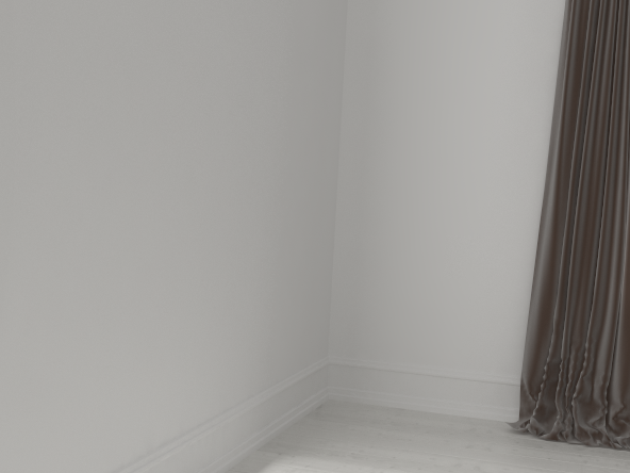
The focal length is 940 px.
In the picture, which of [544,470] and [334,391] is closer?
[544,470]

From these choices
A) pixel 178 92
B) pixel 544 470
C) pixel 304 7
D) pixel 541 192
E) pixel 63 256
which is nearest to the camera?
pixel 63 256

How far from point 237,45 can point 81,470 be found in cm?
155

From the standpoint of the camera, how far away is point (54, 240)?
227 cm

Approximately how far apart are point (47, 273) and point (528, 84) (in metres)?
2.72

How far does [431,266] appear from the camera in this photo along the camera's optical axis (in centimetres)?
447

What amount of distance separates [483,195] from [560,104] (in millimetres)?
531

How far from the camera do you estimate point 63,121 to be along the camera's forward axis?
7.47 feet

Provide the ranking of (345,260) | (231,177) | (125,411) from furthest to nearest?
(345,260) → (231,177) → (125,411)

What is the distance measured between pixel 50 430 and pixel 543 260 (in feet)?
8.41

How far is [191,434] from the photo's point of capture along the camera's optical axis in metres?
3.10

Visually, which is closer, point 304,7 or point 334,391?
point 304,7

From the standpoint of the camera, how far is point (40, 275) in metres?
2.23

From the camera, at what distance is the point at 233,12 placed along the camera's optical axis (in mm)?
3223

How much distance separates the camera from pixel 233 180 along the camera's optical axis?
3326 mm

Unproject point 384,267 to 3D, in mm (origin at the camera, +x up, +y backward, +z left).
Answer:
(-151, -4536, -335)

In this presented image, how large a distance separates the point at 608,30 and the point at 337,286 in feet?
5.57

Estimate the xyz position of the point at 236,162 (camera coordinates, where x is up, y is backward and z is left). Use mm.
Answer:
(261, -3341, 277)

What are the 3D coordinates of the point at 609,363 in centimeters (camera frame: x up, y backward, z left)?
(-55, -409, -128)

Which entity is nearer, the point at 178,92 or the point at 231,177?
the point at 178,92

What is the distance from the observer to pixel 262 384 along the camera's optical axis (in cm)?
376

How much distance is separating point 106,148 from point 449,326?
94.0 inches

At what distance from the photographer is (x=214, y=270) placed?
3216mm
